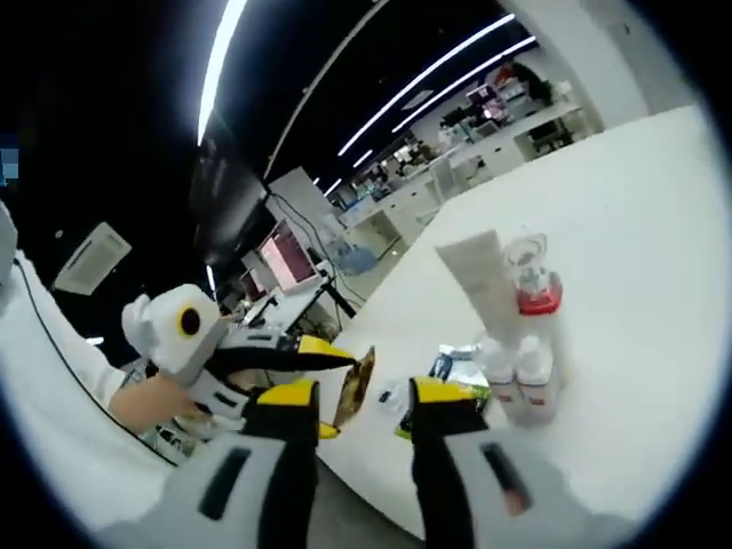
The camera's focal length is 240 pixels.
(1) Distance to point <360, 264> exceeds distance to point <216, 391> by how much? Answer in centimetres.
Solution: About 366.5cm.
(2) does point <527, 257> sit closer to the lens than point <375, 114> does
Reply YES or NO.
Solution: YES.
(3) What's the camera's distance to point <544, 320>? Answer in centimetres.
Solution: About 14.2cm.
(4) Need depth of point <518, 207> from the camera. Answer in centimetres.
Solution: About 55.8cm.
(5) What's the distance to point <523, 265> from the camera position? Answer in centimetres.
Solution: About 14.7cm.
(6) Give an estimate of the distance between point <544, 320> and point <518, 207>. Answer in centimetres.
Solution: About 55.8cm.
